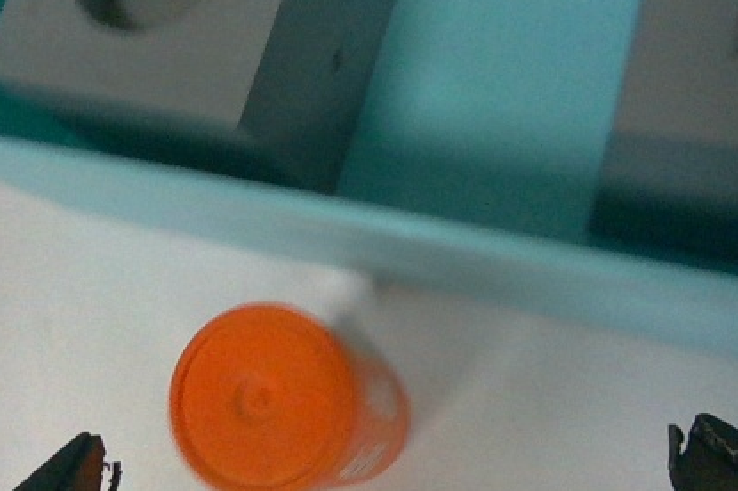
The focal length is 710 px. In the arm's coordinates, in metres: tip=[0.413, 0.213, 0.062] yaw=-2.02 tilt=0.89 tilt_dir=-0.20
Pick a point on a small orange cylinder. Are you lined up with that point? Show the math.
Small orange cylinder: at (281, 413)
Where the gripper would land if it went straight down: (454, 486)
Offset right in the picture ≈ -0.032 m
Offset up in the picture ≈ 0.013 m
Picture right, in the arm's axes = (cos(yaw), sin(yaw)) = (cos(-2.02), sin(-2.02)) = (-0.434, -0.901)
Picture up, in the arm's axes = (-sin(yaw), cos(yaw)) = (0.901, -0.434)
Move = offset right × picture right + offset up × picture up = -0.032 × (-0.434, -0.901) + 0.013 × (0.901, -0.434) = (0.026, 0.023) m
Goal = tip + move = (0.413, 0.213) + (0.026, 0.023) = (0.439, 0.236) m
Length of the move = √(0.026² + 0.023²) = 0.035 m
Lined up (within 0.02 m)? 0.035 ≥ 0.02, so no
